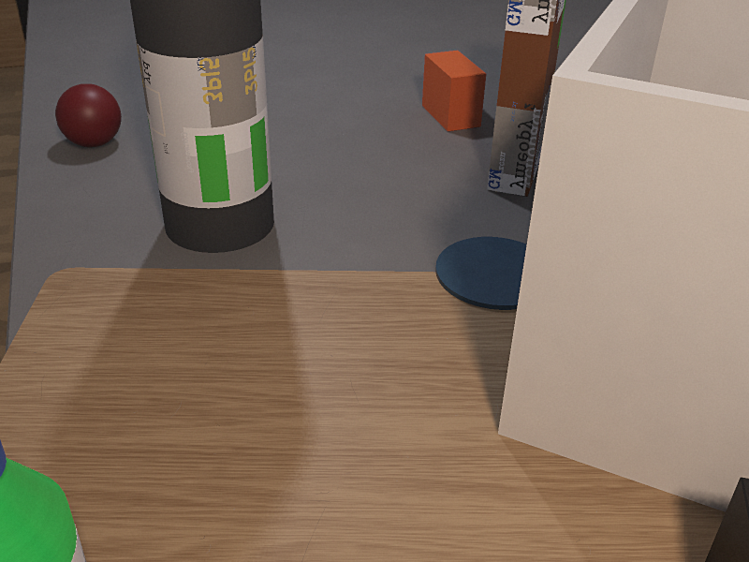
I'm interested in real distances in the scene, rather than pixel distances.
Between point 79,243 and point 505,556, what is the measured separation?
410 mm

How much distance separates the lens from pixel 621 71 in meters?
0.458

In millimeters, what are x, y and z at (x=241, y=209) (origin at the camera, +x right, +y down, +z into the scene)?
(-101, -54, 617)

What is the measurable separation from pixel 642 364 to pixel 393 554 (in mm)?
158

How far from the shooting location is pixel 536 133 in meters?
0.676

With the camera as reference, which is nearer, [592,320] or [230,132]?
[592,320]

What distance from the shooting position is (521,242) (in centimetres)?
64.3

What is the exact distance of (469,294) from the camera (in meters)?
0.586

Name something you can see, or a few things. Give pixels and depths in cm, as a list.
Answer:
- ball (88,115): 73.3 cm

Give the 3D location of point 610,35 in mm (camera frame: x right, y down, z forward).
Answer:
(115, -119, 397)

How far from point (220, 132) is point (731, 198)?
0.353 metres

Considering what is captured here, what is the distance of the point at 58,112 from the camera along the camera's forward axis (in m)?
0.739

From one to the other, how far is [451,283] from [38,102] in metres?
0.516

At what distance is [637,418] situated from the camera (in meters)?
0.430

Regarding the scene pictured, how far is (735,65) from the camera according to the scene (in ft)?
1.932

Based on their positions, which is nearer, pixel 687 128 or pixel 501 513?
pixel 687 128

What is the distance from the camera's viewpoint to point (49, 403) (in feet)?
1.622
